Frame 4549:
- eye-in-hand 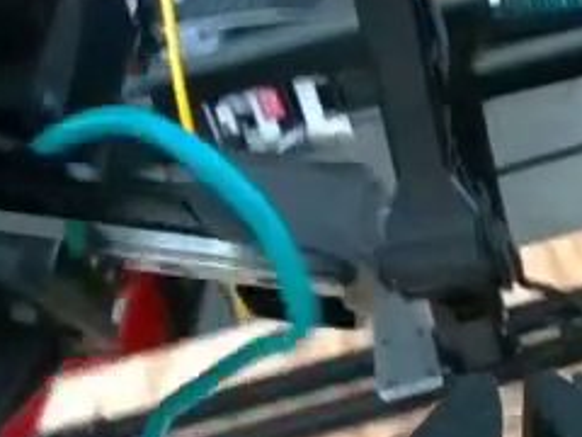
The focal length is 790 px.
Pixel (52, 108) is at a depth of 16cm.
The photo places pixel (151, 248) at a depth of 16cm.
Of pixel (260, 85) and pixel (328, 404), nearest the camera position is pixel (328, 404).
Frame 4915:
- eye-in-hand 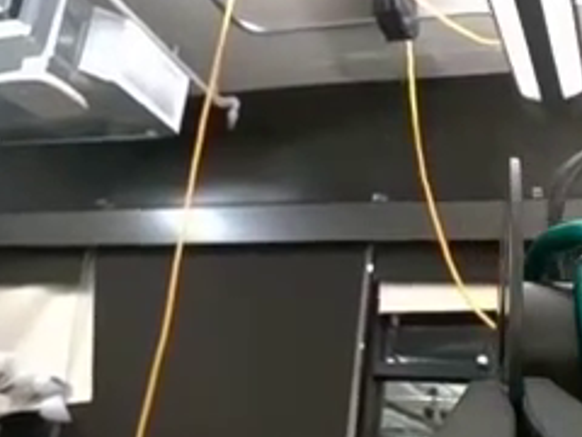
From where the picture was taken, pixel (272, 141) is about 407cm away.
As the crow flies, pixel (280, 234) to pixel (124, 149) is 111cm.
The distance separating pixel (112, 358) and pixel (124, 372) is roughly 10cm.
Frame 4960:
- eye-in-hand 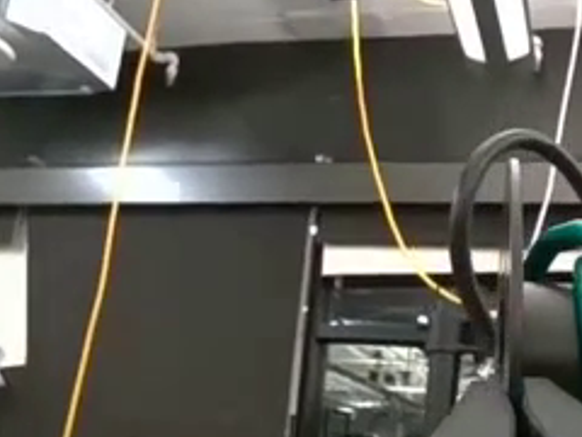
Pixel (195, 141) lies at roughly 394cm from the camera.
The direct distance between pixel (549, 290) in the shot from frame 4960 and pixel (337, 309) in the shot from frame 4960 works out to 346cm.
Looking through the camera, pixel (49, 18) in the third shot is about 372cm away.
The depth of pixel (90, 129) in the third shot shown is 415cm.
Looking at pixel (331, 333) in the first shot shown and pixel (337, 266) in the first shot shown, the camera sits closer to pixel (337, 266) in the first shot shown.
